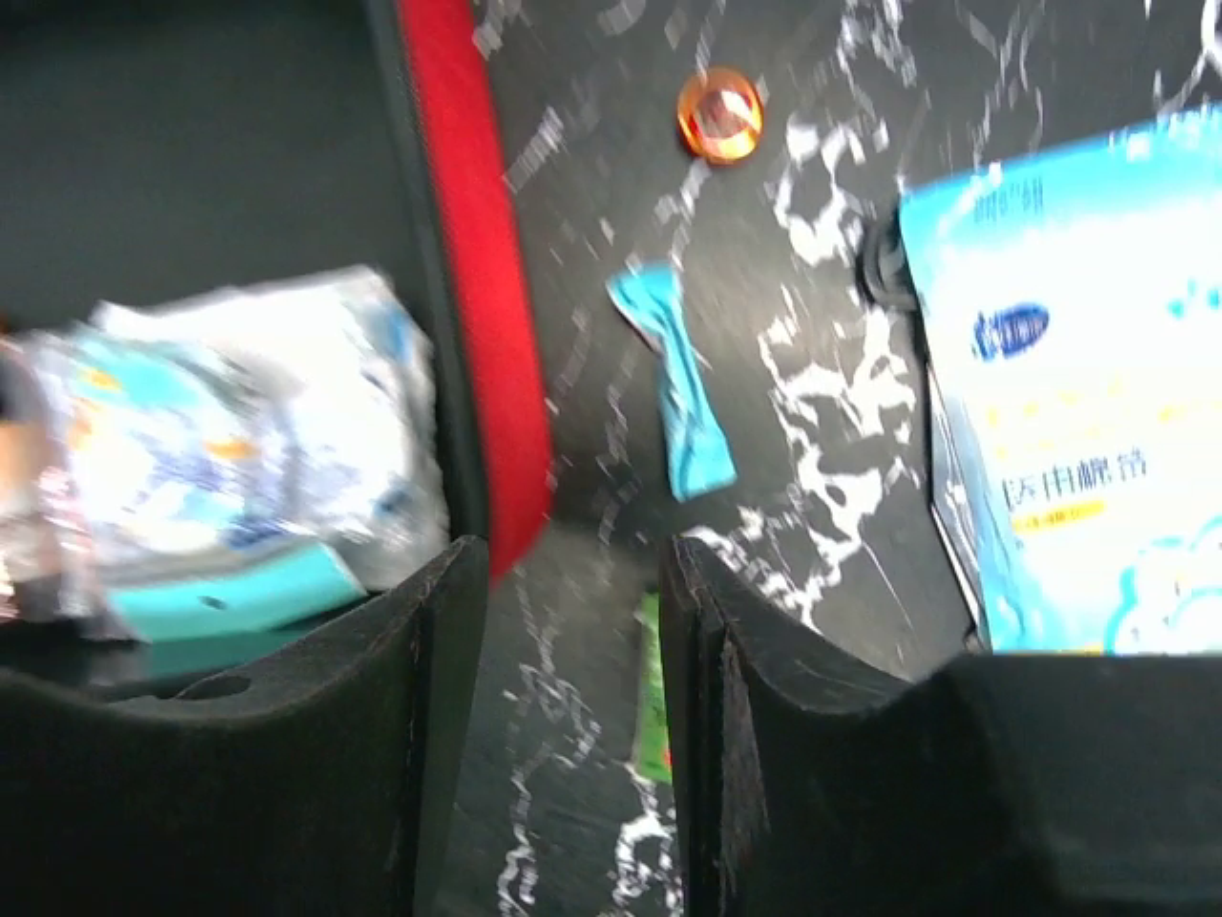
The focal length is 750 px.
The small orange disc — how wide is it in reality, in m? Roughly 0.025 metres.
Camera distance of the small orange disc, in m? Roughly 0.227 metres.
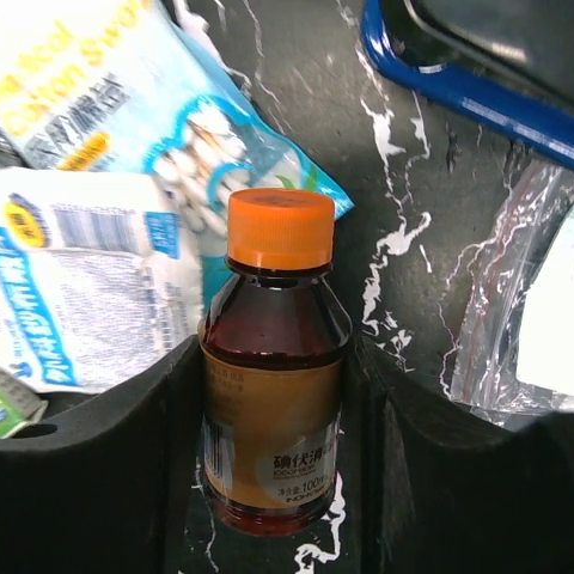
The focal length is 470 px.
The bottle near (275,331) — how wide is it in reality, in m? Roughly 0.036 metres.
Camera distance of the bottle near (275,331), in m? Roughly 0.121 metres.
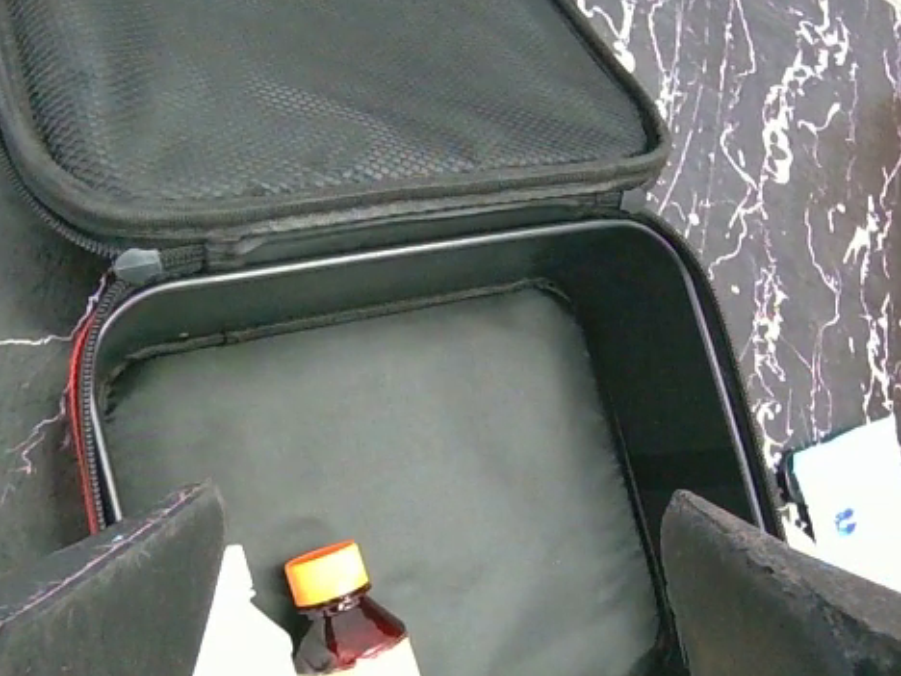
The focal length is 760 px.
The orange cap — how wide is it in reality, in m? Roughly 0.019 metres.
Camera distance of the orange cap, in m? Roughly 0.278 metres.
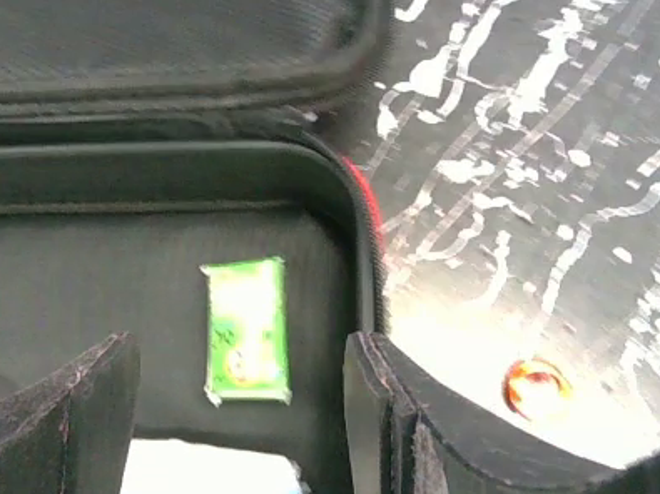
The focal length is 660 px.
The green packet — how wide is it in reality, in m? Roughly 0.032 metres.
Camera distance of the small orange disc near (537,389), in m? Roughly 0.288 metres.
